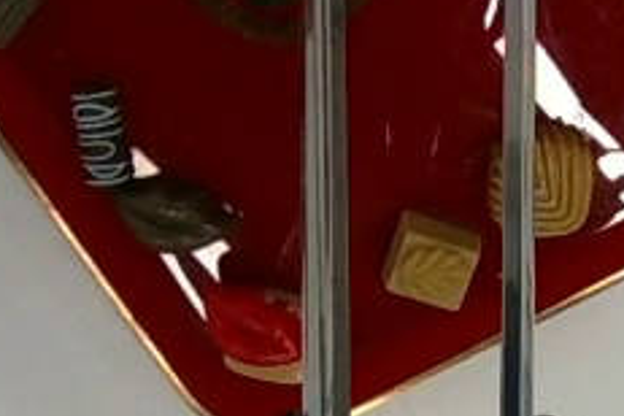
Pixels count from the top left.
Q1. Toward which side of the image, left or right, must the tan square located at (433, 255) move to be horizontally centred?
A1. left

Q2. Check this for me: is the tan square wider than 53 millimetres?
A2. No.

